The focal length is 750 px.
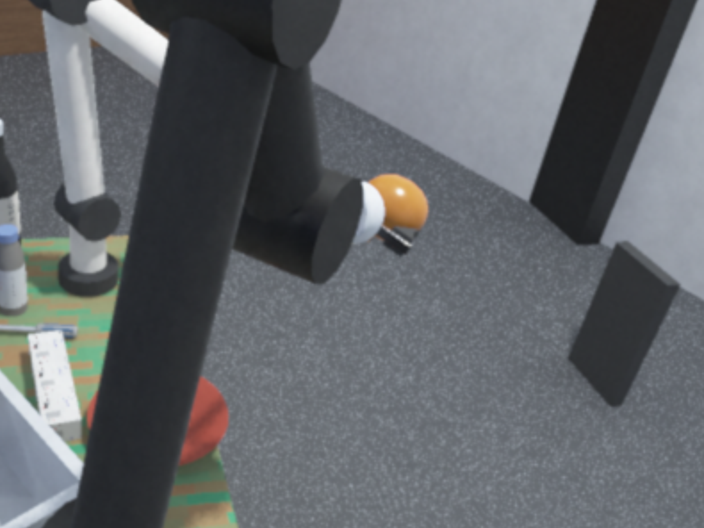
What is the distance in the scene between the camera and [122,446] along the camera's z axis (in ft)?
1.541

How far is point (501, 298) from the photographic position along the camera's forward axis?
104.02 inches

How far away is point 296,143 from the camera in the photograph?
0.486m

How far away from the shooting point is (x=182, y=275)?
43.5 centimetres

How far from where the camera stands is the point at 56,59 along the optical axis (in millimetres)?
903

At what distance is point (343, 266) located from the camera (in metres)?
2.638

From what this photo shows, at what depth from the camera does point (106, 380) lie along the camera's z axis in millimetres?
467

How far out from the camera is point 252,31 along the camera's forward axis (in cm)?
38.1

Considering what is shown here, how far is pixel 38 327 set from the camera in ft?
3.277
